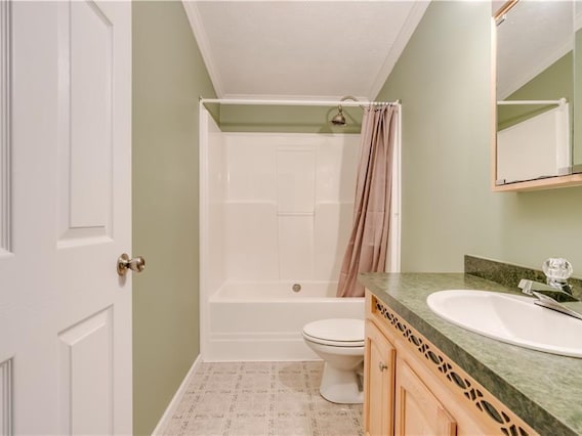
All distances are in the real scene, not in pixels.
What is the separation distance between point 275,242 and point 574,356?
2.70 metres

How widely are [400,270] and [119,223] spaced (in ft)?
6.49

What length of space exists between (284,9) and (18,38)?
1.74m

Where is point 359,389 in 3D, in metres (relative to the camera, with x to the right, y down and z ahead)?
(0.42, 1.05, 1.78)

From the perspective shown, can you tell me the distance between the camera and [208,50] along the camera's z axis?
222 centimetres

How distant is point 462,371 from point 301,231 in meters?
2.59

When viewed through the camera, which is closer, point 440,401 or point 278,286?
point 440,401

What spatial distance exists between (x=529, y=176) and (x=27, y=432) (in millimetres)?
1452

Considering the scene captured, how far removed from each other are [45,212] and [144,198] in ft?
2.47

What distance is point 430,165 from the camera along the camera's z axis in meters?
1.78

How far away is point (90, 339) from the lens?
689 mm

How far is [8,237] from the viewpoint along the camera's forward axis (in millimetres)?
456

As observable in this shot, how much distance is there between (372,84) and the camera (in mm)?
2795

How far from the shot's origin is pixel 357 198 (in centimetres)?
247

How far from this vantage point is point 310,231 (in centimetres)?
318

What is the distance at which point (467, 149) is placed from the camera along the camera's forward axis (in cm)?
139

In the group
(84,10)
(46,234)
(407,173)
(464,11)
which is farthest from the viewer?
(407,173)

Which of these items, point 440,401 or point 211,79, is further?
point 211,79

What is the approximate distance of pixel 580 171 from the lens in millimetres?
813

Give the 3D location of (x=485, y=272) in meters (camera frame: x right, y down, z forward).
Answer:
(0.81, 0.23, 1.22)

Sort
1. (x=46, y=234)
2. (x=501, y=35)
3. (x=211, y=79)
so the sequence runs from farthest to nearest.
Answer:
1. (x=211, y=79)
2. (x=501, y=35)
3. (x=46, y=234)

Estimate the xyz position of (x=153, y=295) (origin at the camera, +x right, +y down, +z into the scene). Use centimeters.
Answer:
(-65, 36, 136)

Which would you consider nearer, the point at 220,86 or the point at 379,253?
the point at 379,253
